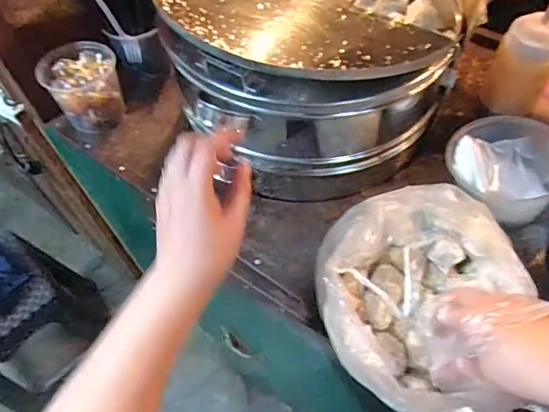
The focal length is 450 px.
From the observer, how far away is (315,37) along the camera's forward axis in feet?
1.71

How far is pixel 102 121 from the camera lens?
29.09 inches

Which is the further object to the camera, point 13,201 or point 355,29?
point 13,201

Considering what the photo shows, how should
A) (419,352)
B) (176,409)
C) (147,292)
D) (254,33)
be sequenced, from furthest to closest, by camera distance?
(176,409), (254,33), (419,352), (147,292)

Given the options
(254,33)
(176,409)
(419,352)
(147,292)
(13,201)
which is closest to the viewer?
(147,292)

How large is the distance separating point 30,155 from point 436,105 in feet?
3.09

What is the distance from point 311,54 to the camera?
1.639 ft

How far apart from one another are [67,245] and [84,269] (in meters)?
0.12

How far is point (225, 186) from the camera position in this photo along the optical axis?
1.290 ft

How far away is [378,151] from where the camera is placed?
64.5cm

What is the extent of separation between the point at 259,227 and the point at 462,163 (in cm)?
28.4

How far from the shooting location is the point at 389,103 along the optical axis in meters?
0.59

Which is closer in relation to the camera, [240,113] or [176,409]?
[240,113]

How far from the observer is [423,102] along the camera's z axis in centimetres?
61.1

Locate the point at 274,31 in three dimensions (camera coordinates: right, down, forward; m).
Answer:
(0.000, -0.204, 0.525)

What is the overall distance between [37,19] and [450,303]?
70.1 centimetres

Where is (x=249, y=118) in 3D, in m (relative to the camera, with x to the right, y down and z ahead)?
(-0.029, -0.104, 0.536)

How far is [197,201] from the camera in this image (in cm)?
35.8

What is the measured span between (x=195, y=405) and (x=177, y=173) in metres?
1.20

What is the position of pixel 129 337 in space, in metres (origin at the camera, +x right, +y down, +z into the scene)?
(-0.112, 0.102, 0.355)

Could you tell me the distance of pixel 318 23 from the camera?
541 millimetres

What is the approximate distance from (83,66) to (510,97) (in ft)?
2.11

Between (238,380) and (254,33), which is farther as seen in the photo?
(238,380)
